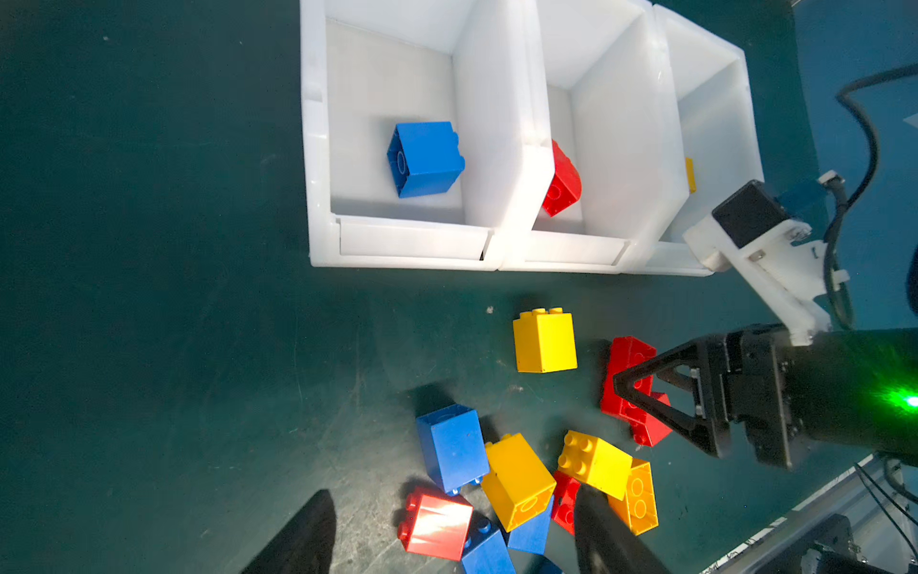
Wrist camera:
Query: Project the centers of the blue lego @ (425, 160) and the yellow cube @ (636, 509) onto the image's horizontal axis. Which end of the resulting interval, right or left, comes from the blue lego @ (425, 160)?
(A) left
(B) right
Result: (A)
Query: Scanning the photo from top to bottom, do you reach the yellow cube @ (636, 509) before the blue lego @ (425, 160)?
(A) no
(B) yes
Result: (A)
Query: Nudge the yellow brick @ (591, 461) a little rightward in the picture: are the blue lego @ (425, 160) and the yellow brick @ (591, 461) then further apart or closer together?
(A) closer together
(B) further apart
Result: (B)
